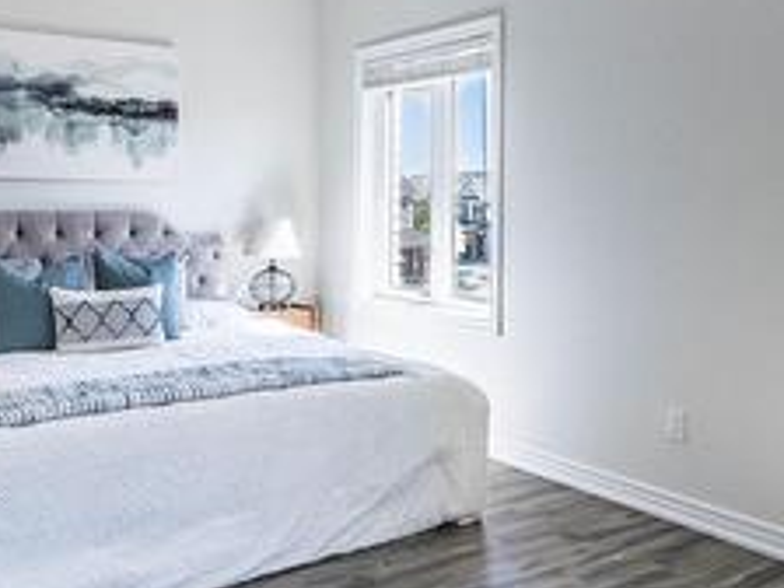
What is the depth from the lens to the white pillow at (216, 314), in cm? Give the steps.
Opposite edges: (182, 317), (250, 317)
True size across the line of sight ≈ 32.9 cm
Apparent size = 250 - 182 = 68 px
Focal length ≈ 990 px
Distance = focal length · true size / apparent size = 990 · 32.9 / 68 = 479.0 cm
